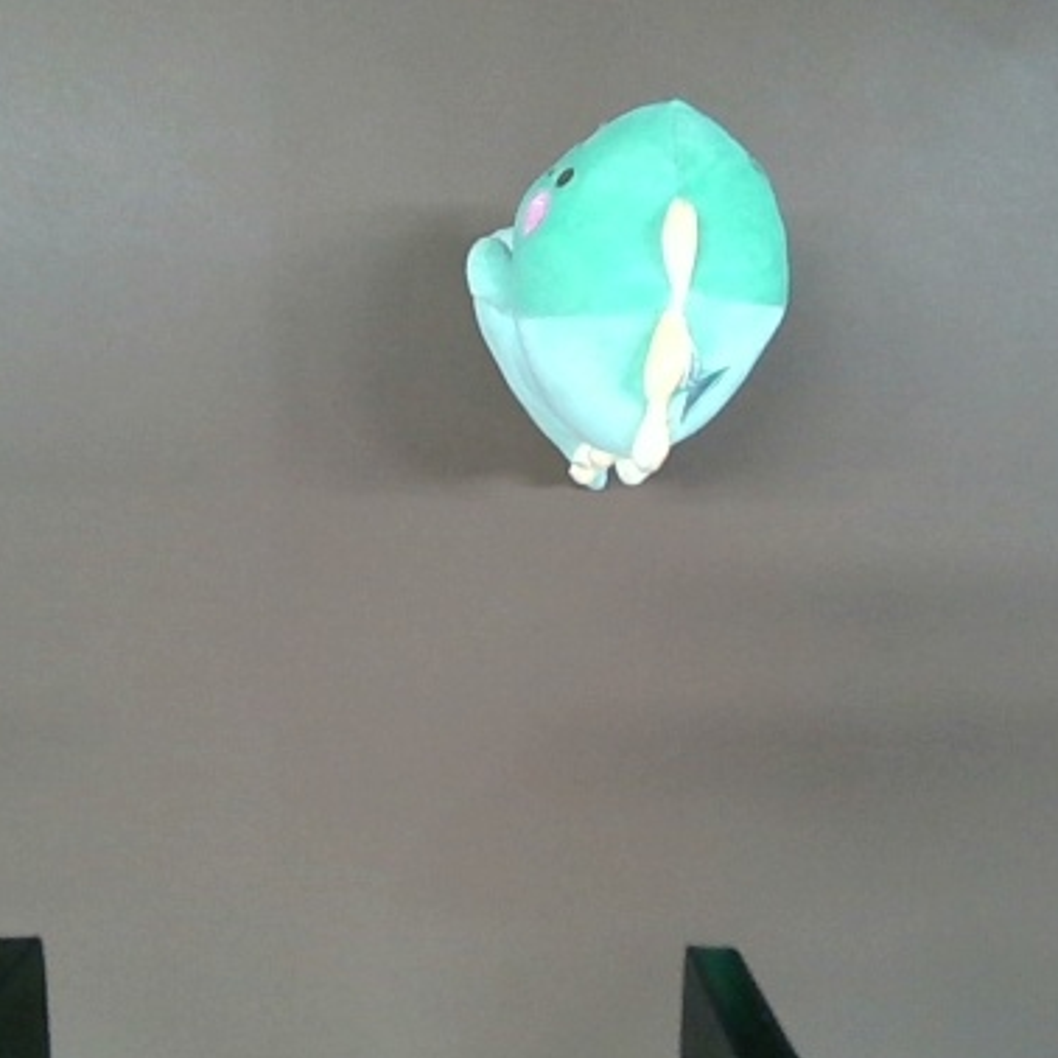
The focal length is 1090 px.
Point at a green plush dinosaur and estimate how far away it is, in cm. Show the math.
Location: (628, 295)
Edge pixels: (531, 187), (735, 391)
Span in the image = √((735 − 531)² + (391 − 187)²) = 288 px
Real span ≈ 10.7 cm
Distance = focal length × real span / span in the image = 1090 × 10.7 / 288 = 40.5 cm
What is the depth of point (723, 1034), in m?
0.125
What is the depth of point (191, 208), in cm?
53.8
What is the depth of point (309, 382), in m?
0.557
